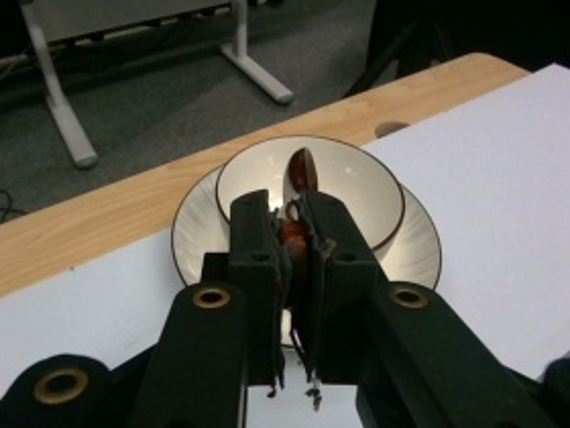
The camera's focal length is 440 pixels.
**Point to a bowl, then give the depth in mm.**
<351, 178>, 305mm

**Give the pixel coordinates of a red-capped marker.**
I don't see any red-capped marker in this image.

